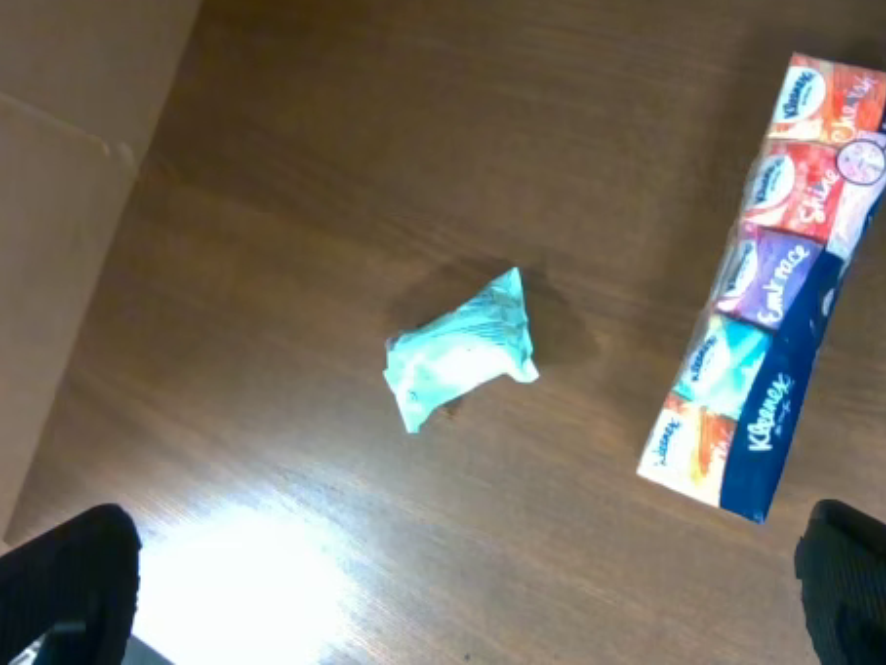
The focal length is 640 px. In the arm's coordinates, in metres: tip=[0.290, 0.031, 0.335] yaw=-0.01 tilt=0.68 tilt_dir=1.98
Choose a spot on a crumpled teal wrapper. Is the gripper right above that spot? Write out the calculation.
Crumpled teal wrapper: at (459, 346)
Going straight down, the gripper lands at: (646, 448)
Offset right in the image ≈ -0.123 m
Offset up in the image ≈ 0.064 m
Image right, in the arm's axes = (cos(yaw), sin(yaw)) = (cos(-0.01), sin(-0.01)) = (1.000, -0.010)
Image up, in the arm's axes = (-sin(yaw), cos(yaw)) = (0.010, 1.000)
Move = offset right × image right + offset up × image up = -0.123 × (1.000, -0.010) + 0.064 × (0.010, 1.000) = (-0.122, 0.065) m
Goal = tip + move = (0.290, 0.031) + (-0.122, 0.065) = (0.168, 0.096) m
Distance to move = √((-0.122)² + 0.065²) = 0.138 m
Lined up (within 0.02 m)? 0.138 ≥ 0.02, so no
